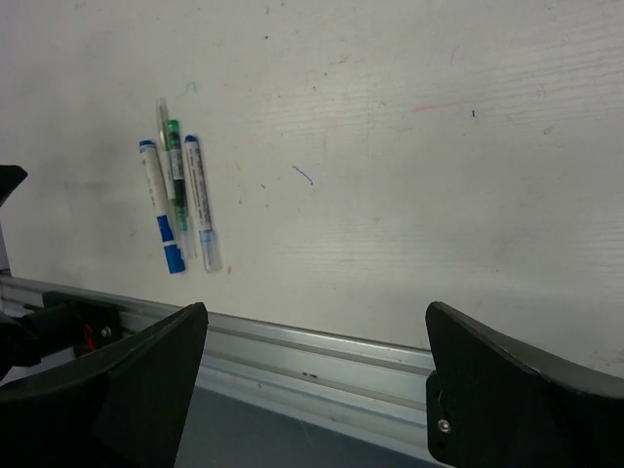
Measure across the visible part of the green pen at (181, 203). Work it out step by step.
Real span ≈ 14.0 cm
Endpoints: (170, 120), (188, 256)
Apparent span = √((188 - 170)² + (256 - 120)²) = 137 px
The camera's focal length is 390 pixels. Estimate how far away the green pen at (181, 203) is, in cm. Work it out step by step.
Depth = focal length × real span / apparent span = 390 × 14.0 / 137 = 39.9 cm
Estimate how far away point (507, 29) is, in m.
0.218
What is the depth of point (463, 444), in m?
0.110
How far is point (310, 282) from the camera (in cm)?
33.0
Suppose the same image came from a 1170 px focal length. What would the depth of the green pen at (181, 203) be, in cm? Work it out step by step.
Depth = focal length × real span / apparent span = 1170 × 14.0 / 137 = 119.6 cm
